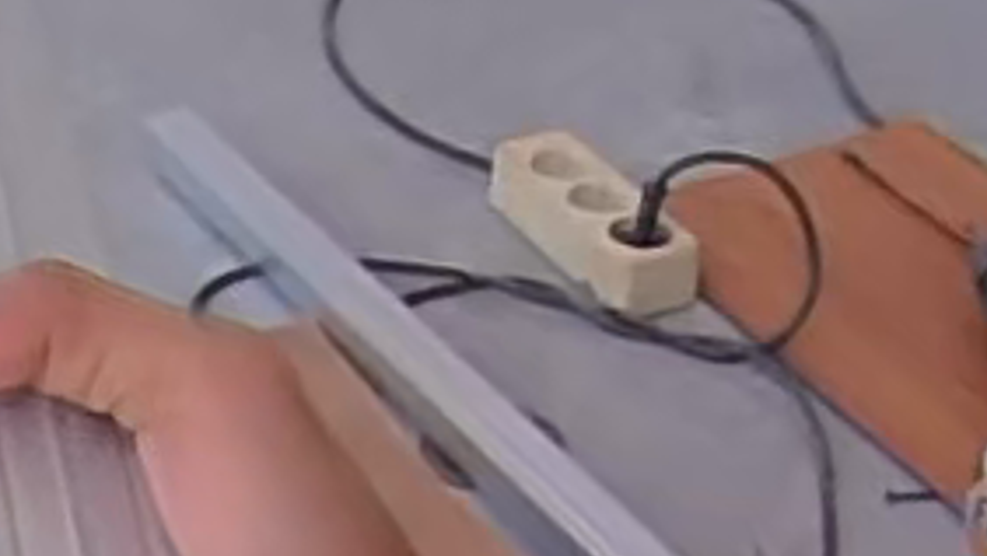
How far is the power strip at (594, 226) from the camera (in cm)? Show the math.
Edges: (499, 144), (689, 307)
Physical span ~ 14.9 cm
Span in the image = sqrt((689 - 499)**2 + (307 - 144)**2) = 250 px
Focal length ~ 1960 px
Depth = focal length * physical span / span in the image = 1960 * 14.9 / 250 = 116.8 cm
